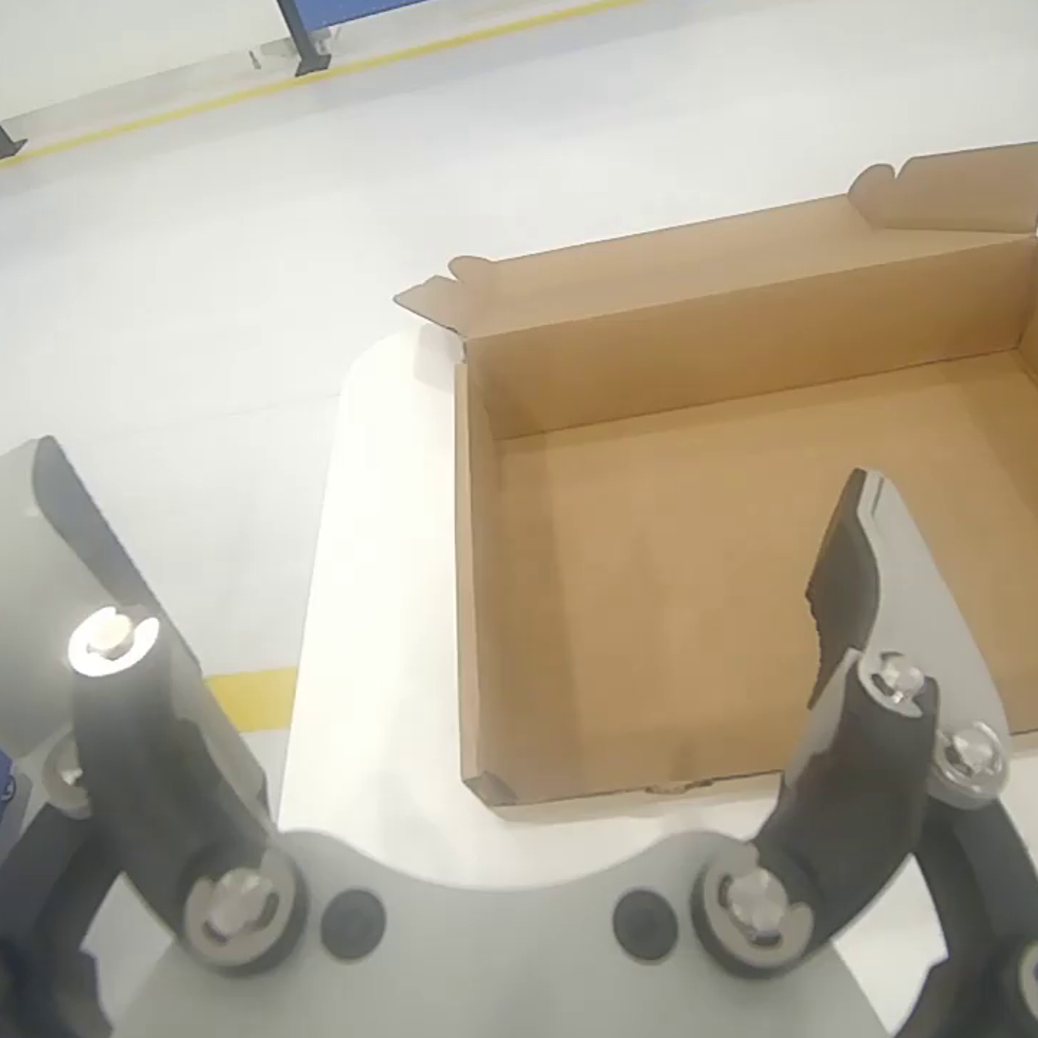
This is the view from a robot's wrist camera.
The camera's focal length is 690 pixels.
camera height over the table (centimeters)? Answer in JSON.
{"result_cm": 31}
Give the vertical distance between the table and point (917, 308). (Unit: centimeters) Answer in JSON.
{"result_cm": 4}
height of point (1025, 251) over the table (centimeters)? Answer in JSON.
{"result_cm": 6}
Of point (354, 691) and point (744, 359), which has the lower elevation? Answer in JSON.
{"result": "point (354, 691)"}
